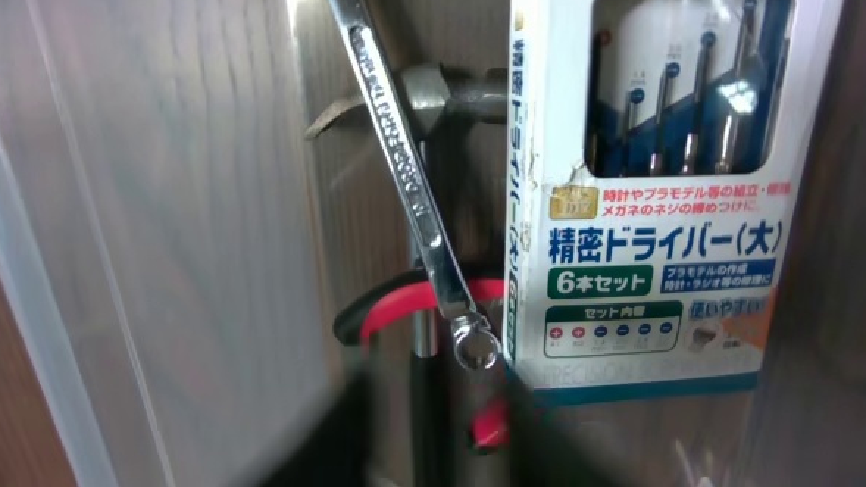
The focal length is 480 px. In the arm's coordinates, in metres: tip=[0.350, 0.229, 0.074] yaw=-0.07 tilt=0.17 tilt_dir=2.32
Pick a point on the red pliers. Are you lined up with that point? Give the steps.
Red pliers: pixel (388, 311)
Going straight down, the gripper lands at: (458, 278)
Gap right in the picture ≈ -0.022 m
Gap up in the picture ≈ -0.014 m
Picture right, in the arm's axes = (cos(yaw), sin(yaw)) = (cos(-0.07), sin(-0.07)) = (0.998, -0.070)
Picture up, in the arm's axes = (-sin(yaw), cos(yaw)) = (0.070, 0.998)
Move = gap right × picture right + gap up × picture up = -0.022 × (0.998, -0.070) + (-0.014) × (0.070, 0.998) = (-0.023, -0.012) m
Target = tip + move = (0.350, 0.229) + (-0.023, -0.012) = (0.327, 0.217) m
Distance to move = √((-0.023)² + (-0.012)²) = 0.026 m
Lined up (within 0.02 m)? 0.026 ≥ 0.02, so no
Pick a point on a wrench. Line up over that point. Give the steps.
Wrench: pixel (403, 152)
Going straight down, the gripper lands at: (458, 278)
Gap right in the picture ≈ -0.017 m
Gap up in the picture ≈ 0.038 m
Picture right, in the arm's axes = (cos(yaw), sin(yaw)) = (cos(-0.07), sin(-0.07)) = (0.998, -0.070)
Picture up, in the arm's axes = (-sin(yaw), cos(yaw)) = (0.070, 0.998)
Move = gap right × picture right + gap up × picture up = -0.017 × (0.998, -0.070) + 0.038 × (0.070, 0.998) = (-0.014, 0.039) m
Target = tip + move = (0.350, 0.229) + (-0.014, 0.039) = (0.336, 0.268) m
Distance to move = √((-0.014)² + 0.039²) = 0.041 m
Lined up before the move (within 0.02 m)? 0.041 ≥ 0.02, so no
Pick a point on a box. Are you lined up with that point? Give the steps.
Box: pixel (660, 181)
Going straight down, the gripper lands at: (458, 278)
Gap right in the picture ≈ 0.053 m
Gap up in the picture ≈ 0.035 m
Picture right, in the arm's axes = (cos(yaw), sin(yaw)) = (cos(-0.07), sin(-0.07)) = (0.998, -0.070)
Picture up, in the arm's axes = (-sin(yaw), cos(yaw)) = (0.070, 0.998)
Move = gap right × picture right + gap up × picture up = 0.053 × (0.998, -0.070) + 0.035 × (0.070, 0.998) = (0.055, 0.031) m
Target = tip + move = (0.350, 0.229) + (0.055, 0.031) = (0.405, 0.260) m
Distance to move = √(0.055² + 0.031²) = 0.063 m
Lined up (within 0.02 m)? 0.063 ≥ 0.02, so no
